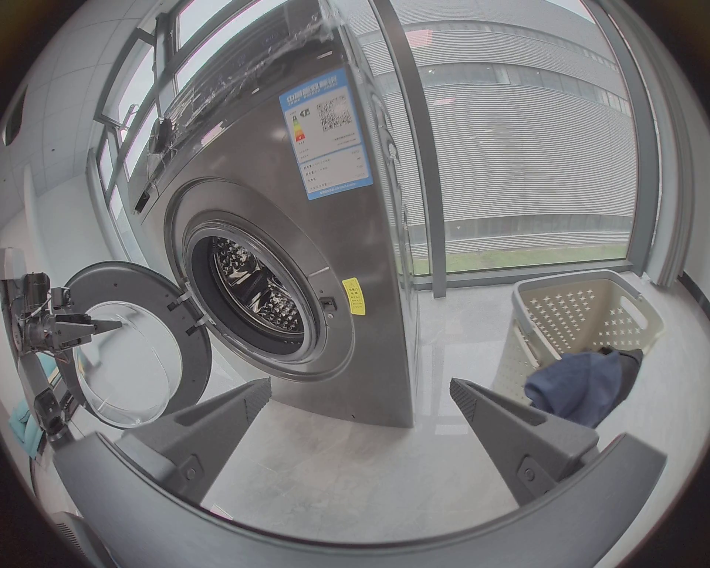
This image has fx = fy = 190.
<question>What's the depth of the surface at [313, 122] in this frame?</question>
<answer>139 millimetres</answer>
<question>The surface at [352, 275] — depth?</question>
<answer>219 millimetres</answer>
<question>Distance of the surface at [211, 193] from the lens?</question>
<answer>216 millimetres</answer>
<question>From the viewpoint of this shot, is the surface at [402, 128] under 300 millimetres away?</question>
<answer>No</answer>
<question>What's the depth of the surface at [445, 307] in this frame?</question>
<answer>860 millimetres</answer>
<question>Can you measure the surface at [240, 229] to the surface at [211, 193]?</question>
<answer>71 millimetres</answer>
